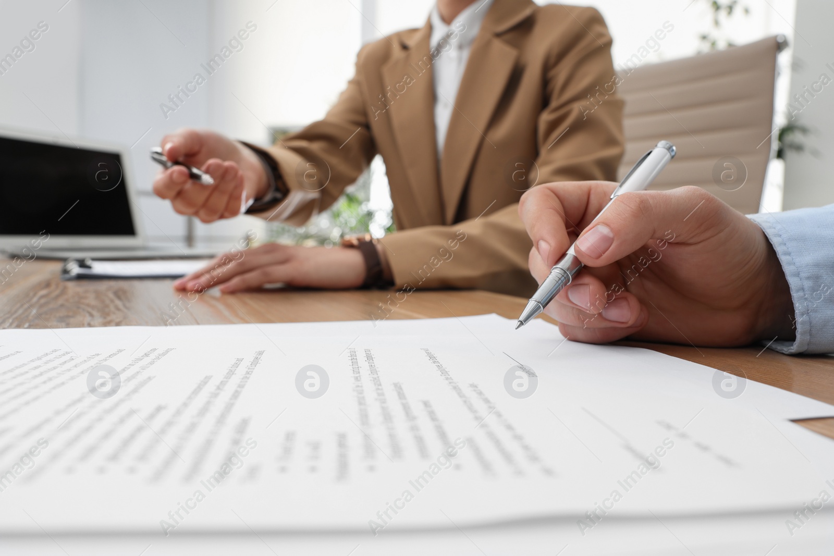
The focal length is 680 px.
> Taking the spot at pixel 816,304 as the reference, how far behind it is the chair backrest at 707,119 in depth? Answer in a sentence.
From the viewpoint, the chair backrest at 707,119 is farther than the spot at pixel 816,304 by approximately 79.8 centimeters.
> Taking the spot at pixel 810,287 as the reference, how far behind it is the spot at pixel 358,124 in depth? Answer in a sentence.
From the viewpoint, the spot at pixel 358,124 is farther than the spot at pixel 810,287 by approximately 69.3 centimeters.
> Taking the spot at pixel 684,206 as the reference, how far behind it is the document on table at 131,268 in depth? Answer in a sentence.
From the viewpoint, the document on table at 131,268 is farther than the spot at pixel 684,206 by approximately 50.6 centimeters.
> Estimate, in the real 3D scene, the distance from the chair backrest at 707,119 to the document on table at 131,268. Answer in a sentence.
The straight-line distance between the chair backrest at 707,119 and the document on table at 131,268 is 112.2 centimeters.
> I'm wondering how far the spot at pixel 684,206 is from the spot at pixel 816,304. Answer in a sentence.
Taking depth into account, the spot at pixel 816,304 and the spot at pixel 684,206 are 15.2 centimeters apart.
